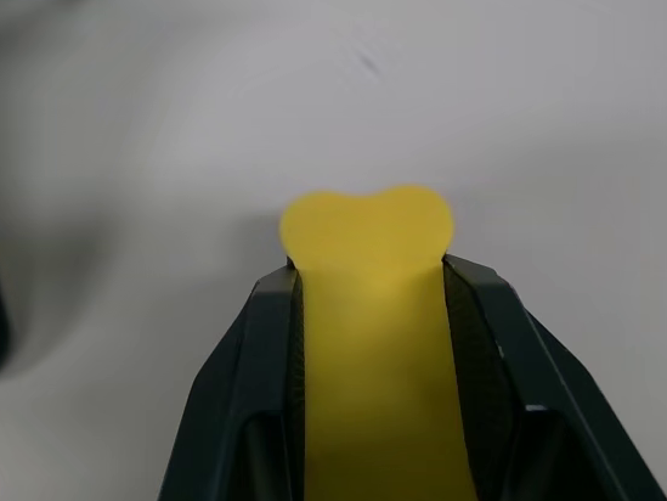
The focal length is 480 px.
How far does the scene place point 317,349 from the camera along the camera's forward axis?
0.285 feet

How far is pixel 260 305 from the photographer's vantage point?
0.075 metres

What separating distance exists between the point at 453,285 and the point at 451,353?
0.012 m

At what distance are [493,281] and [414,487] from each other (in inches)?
1.41

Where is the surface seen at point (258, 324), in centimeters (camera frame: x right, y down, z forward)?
(-1.1, 1.1, 7.1)

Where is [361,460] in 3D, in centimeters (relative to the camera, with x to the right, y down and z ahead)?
(0.5, 3.4, 8.0)

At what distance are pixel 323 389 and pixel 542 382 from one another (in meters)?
0.036

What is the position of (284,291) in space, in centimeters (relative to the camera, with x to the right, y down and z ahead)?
(-0.8, 0.7, 7.9)

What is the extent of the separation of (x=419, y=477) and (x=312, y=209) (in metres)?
0.052

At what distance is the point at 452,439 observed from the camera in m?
0.082

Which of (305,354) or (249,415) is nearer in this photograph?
(249,415)

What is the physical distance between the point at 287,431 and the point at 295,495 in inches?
0.46

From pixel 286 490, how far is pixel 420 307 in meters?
0.040

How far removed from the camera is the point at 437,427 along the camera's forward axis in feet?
0.272

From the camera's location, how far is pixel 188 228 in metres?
0.112

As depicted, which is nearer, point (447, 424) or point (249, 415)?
point (249, 415)

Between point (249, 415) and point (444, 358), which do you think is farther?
point (444, 358)

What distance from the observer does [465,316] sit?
0.079m

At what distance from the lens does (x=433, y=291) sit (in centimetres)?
9.1

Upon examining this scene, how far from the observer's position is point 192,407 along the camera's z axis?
0.208 ft

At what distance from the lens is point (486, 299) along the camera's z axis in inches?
2.94
